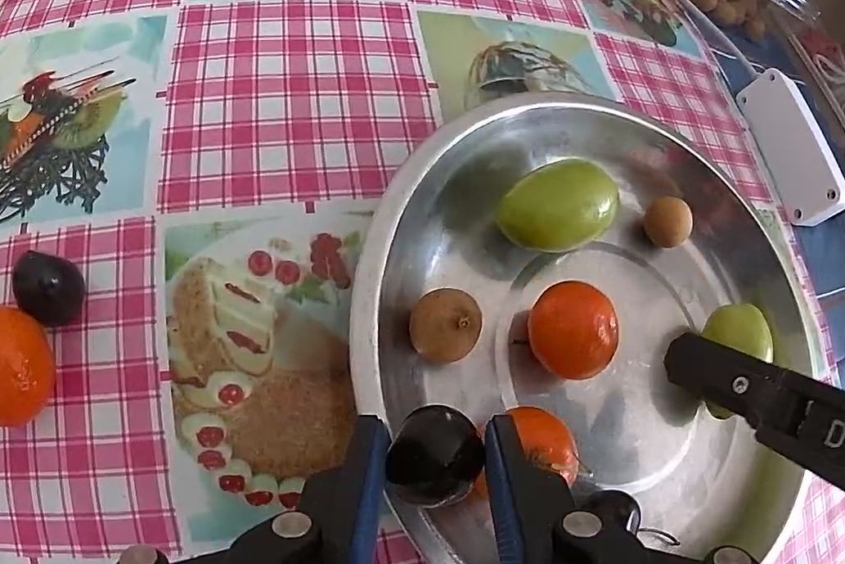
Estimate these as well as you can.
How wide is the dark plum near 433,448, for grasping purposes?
To fit around the dark plum near 433,448, the fingers should spread 23mm.
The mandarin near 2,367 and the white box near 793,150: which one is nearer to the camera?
Of the mandarin near 2,367 and the white box near 793,150, the one in front from the camera's view is the mandarin.
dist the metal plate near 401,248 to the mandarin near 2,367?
From the metal plate near 401,248 to the mandarin near 2,367 it is 139mm.
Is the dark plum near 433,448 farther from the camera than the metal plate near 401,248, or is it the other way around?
From the camera's viewpoint, the farther of the dark plum near 433,448 and the metal plate near 401,248 is the metal plate.
